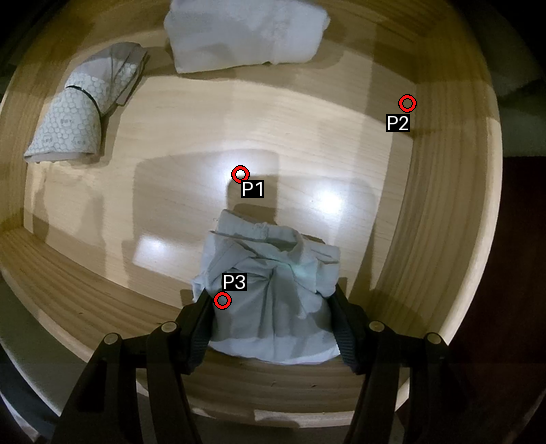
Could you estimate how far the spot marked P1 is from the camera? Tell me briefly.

Estimated at 4.6 inches.

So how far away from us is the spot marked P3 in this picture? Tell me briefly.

Around 3.5 inches.

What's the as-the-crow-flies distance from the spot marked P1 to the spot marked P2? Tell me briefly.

That's roughly 5.1 inches.

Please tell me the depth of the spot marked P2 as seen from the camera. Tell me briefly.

The camera is 4.2 inches from the spot marked P2.

